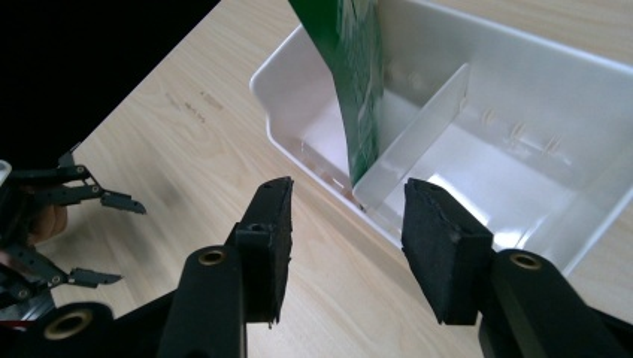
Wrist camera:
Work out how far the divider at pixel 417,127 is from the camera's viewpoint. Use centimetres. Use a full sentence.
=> Along the camera's viewing axis, the divider at pixel 417,127 is 23.5 centimetres out.
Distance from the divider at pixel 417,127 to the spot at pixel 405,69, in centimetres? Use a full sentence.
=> Going straight from the spot at pixel 405,69 to the divider at pixel 417,127 covers 8.8 centimetres.
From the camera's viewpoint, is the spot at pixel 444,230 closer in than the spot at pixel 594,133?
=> yes
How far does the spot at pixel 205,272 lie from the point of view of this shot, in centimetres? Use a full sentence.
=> The scene depth at the spot at pixel 205,272 is 6.3 centimetres.
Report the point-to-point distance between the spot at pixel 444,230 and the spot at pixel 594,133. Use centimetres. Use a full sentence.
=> The estimated distance from the spot at pixel 594,133 to the spot at pixel 444,230 is 20.0 centimetres.
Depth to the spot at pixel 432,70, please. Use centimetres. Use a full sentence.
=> In camera coordinates, the spot at pixel 432,70 has a depth of 27.4 centimetres.
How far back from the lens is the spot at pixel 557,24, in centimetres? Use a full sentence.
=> The distance from the camera to the spot at pixel 557,24 is 28.4 centimetres.
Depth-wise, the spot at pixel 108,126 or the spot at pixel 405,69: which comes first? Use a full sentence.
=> Of the spot at pixel 108,126 and the spot at pixel 405,69, the lower depth value goes to the spot at pixel 405,69.
